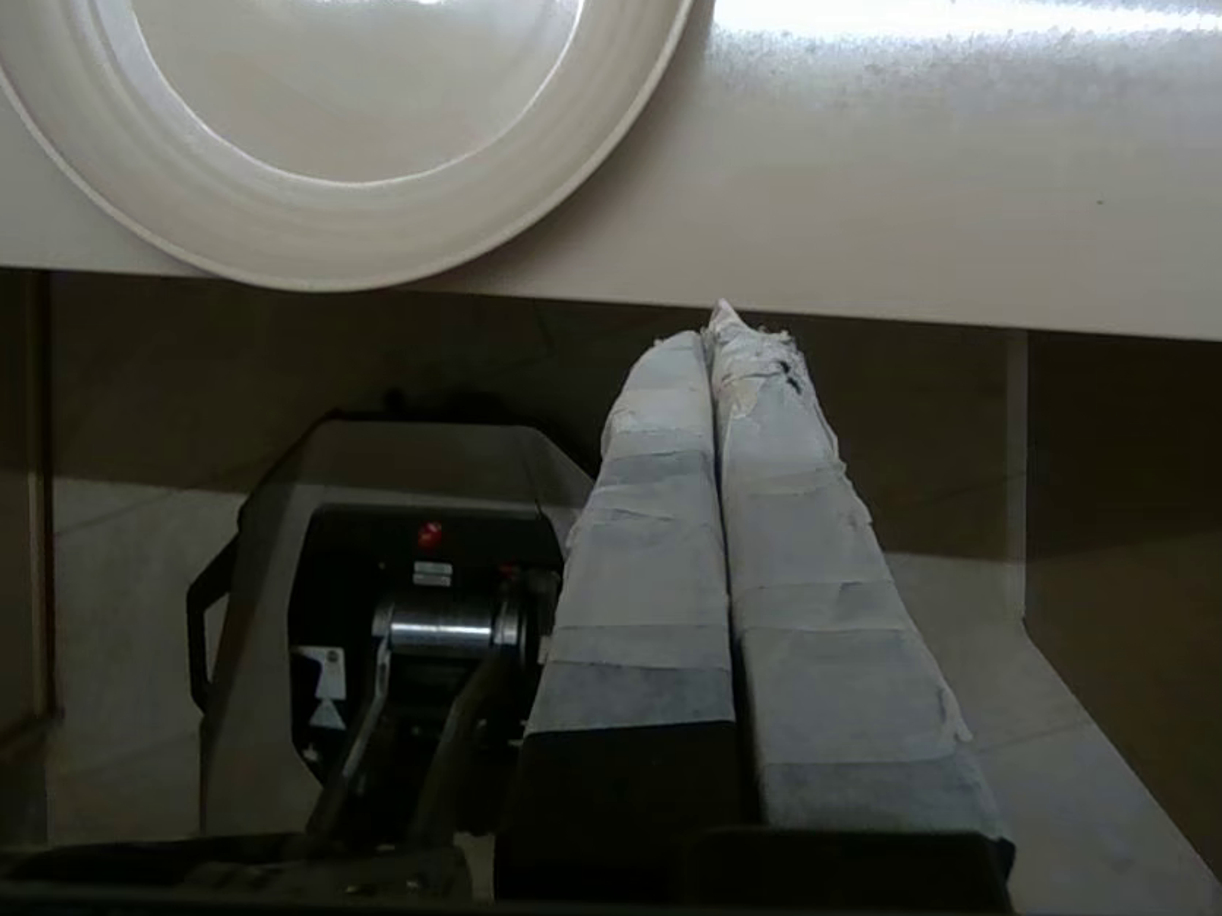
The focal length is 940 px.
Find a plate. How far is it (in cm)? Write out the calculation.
Location: (332, 65)
Edges: (3, 84), (655, 84)
Apparent size = 655 - 3 = 652 px
Physical size ~ 18.0 cm
Depth = focal length * physical size / apparent size = 940 * 18.0 / 652 = 26.0 cm
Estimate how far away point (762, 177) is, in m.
0.262
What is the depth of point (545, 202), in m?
0.245
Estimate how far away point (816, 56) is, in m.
0.257
